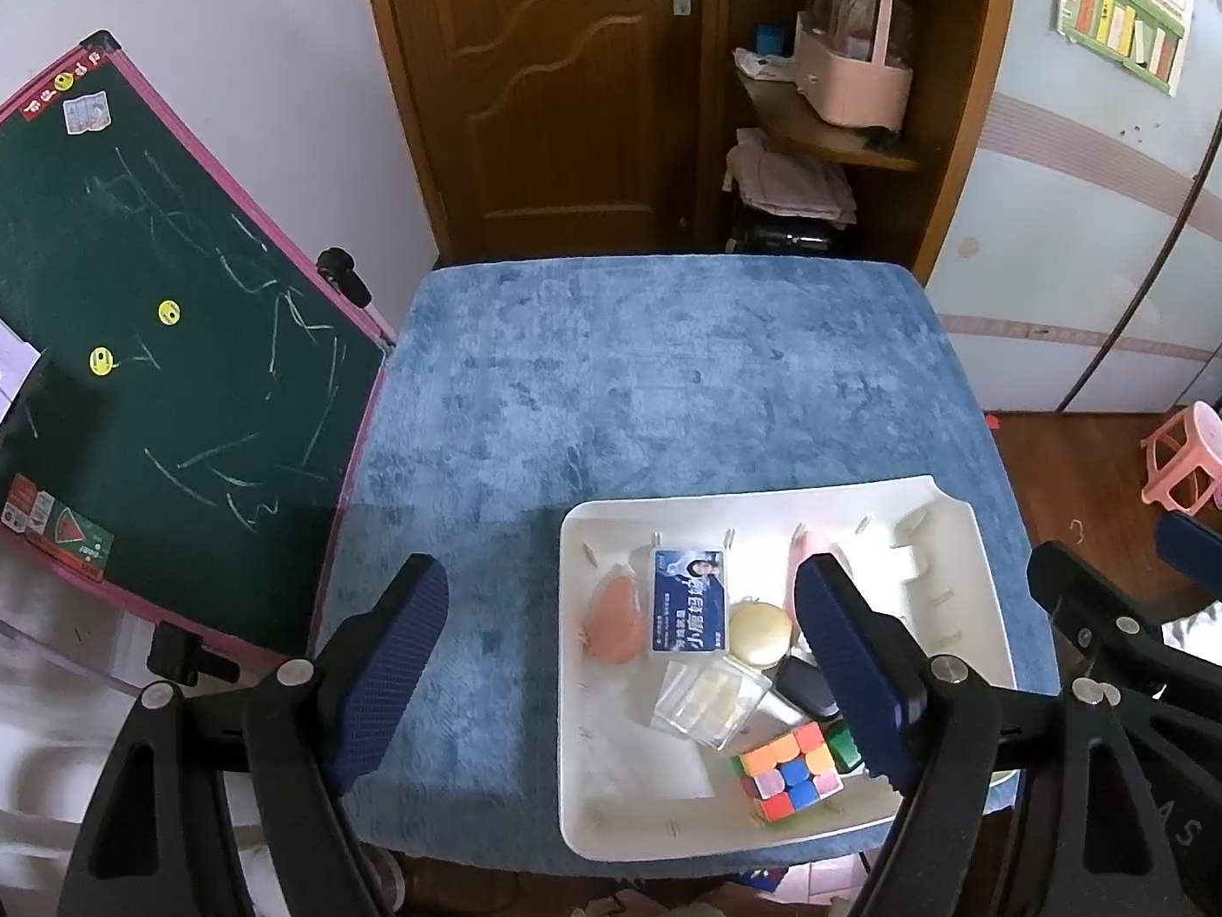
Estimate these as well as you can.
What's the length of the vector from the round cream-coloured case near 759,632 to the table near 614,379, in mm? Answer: 275 mm
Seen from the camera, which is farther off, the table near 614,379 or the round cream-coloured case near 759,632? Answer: the table
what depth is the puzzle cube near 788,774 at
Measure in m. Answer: 0.264 m
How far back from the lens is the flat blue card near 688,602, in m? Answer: 0.356 m
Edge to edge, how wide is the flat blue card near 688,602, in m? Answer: 0.051 m
